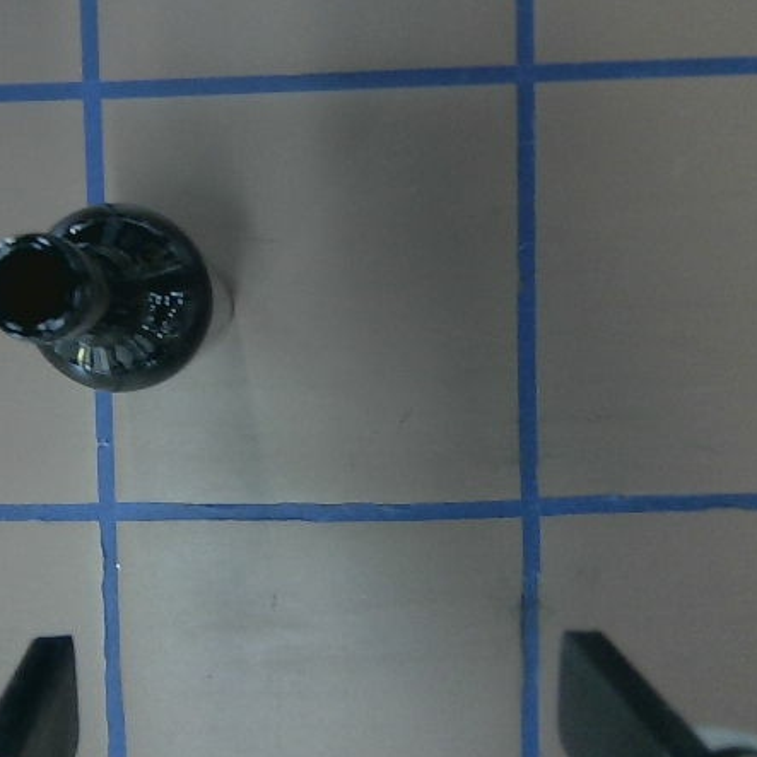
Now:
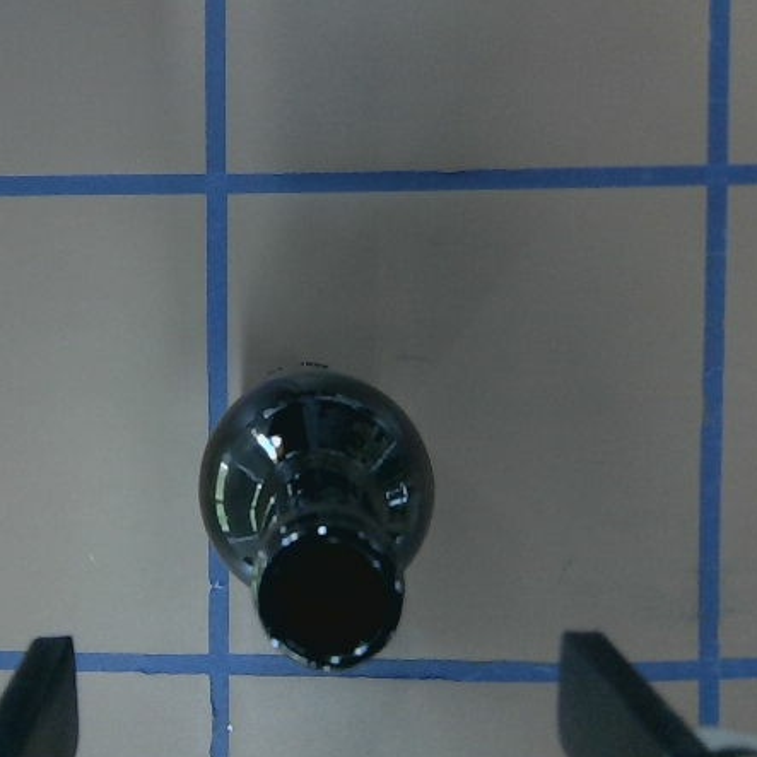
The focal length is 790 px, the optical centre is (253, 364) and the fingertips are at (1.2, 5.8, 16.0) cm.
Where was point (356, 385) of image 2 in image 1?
[165, 222]
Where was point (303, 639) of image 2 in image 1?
[20, 313]
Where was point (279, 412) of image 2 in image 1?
[86, 227]
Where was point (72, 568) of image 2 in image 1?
out of view
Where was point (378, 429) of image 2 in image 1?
[168, 252]
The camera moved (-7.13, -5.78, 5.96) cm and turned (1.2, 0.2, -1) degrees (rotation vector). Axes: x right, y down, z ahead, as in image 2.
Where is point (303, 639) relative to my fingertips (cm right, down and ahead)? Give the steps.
In image 1: (20, 313)
Lens distortion: small
Corrected for the turn = (20, 313) rotated by (-1.2, -0.2, 1) degrees = (18, 325)
Shift in y = 325 - 639 = -314 px
Pixels from centre = 325 - 364 = -39 px
Depth = (focal length · move down - pixels from centre · move ahead) / shift = (790 · (-5.78) - (-39) · 5.96) / (-314) = (-4566.2 - (-232.44)) / (-314) = -4333.76 / (-314) = 13.8 cm
Right of the camera = (x - centre x) · depth / focal length = (303 - 253) · 13.8 / 790 = 0.9 cm
Down from the camera = (y - centre y) · depth / focal length = (639 - 364) · 13.8 / 790 = 4.8 cm
From the fingertips = (right, down, depth) - fingertips = (0.9, 4.8, 13.8) - (1.2, 5.8, 16.0) = (-0.3, -1.0, -2.2) cm
If I closed now, would that point be between the fingertips? maybe
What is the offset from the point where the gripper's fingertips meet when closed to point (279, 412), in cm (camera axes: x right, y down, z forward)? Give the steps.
In image 1: (86, 227)
Lens distortion: small
Corrected for the turn = (86, 227) rotated by (-1.2, -0.2, 1) degrees = (86, 241)
Shift in x = 86 - 279 = -193 px
Pixels from centre = 86 - 253 = -167 px
Depth = (focal length · move right - pixels from centre · move ahead) / shift = (790 · (-7.13) - (-167) · 5.96) / (-193) = (-5632.7 - (-995.32)) / (-193) = -4637.38 / (-193) = 24.0 cm
Right of the camera = (x - centre x) · depth / focal length = (279 - 253) · 24.0 / 790 = 0.8 cm
Down from the camera = (y - centre y) · depth / focal length = (412 - 364) · 24.0 / 790 = 1.5 cm
From the fingertips = (right, down, depth) - fingertips = (0.8, 1.5, 24.0) - (1.2, 5.8, 16.0) = (-0.4, -4.3, 8.0) cm
If I closed now, would that point be between the fingertips? no
